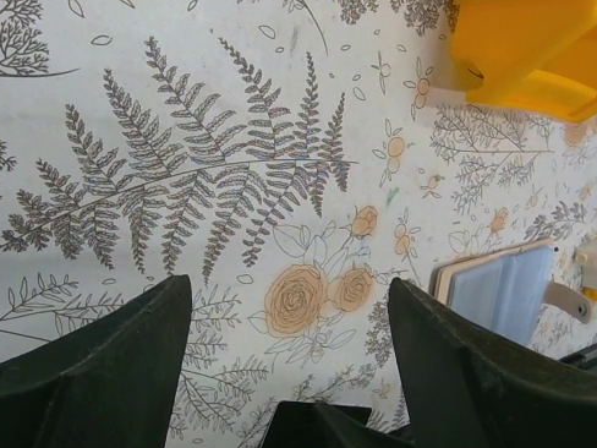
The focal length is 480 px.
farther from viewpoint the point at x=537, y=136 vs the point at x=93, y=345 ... the point at x=537, y=136
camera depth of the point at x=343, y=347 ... 28.0 cm
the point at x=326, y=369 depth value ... 27.6 cm
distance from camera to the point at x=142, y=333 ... 10.1 cm
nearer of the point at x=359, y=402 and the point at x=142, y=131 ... the point at x=142, y=131
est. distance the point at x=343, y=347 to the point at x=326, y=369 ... 1.6 cm
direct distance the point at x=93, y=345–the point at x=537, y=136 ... 35.0 cm
